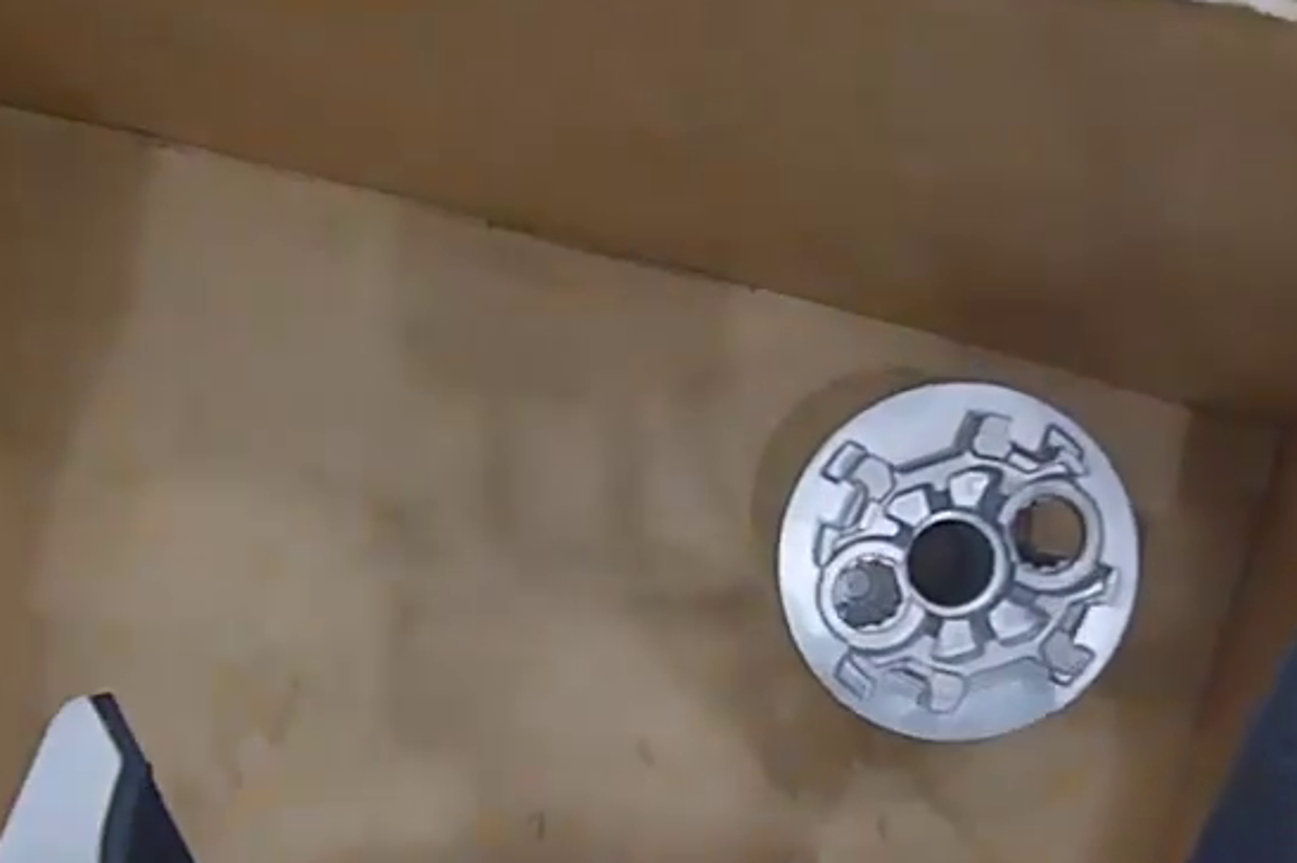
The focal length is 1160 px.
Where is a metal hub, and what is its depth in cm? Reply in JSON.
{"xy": [954, 541], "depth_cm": 18.9}
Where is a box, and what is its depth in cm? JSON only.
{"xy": [238, 186], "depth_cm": 23.6}
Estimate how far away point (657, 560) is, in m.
0.241
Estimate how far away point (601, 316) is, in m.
0.236
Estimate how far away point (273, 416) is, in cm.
24.0
